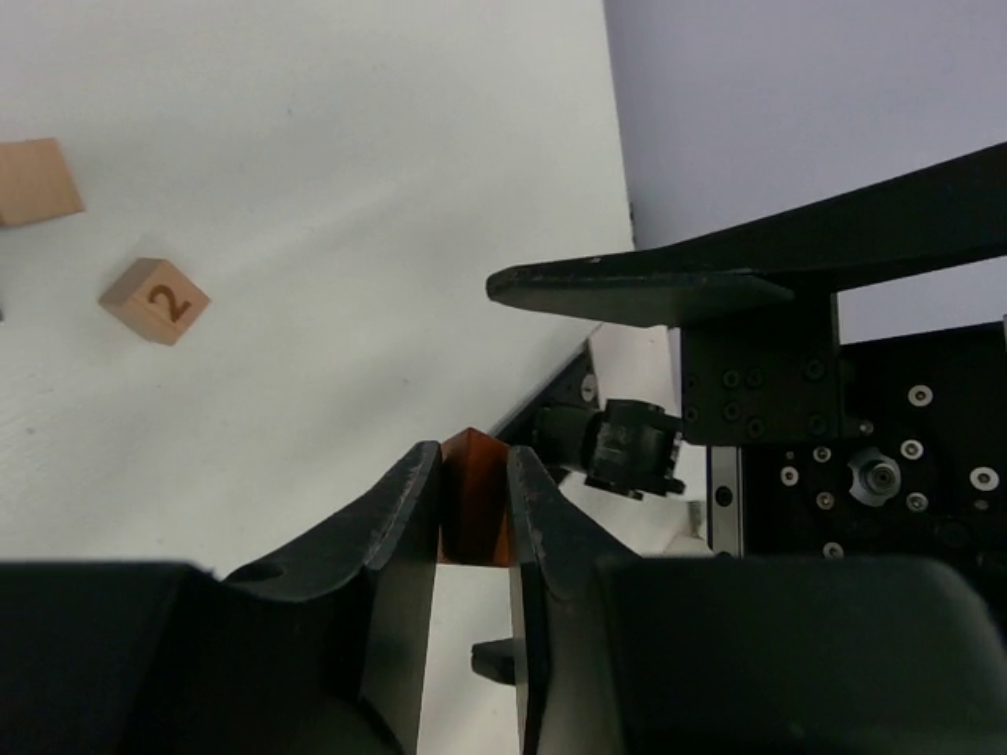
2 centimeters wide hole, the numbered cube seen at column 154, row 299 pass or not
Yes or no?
No.
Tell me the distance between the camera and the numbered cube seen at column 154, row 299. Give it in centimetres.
Approx. 28.1 centimeters.
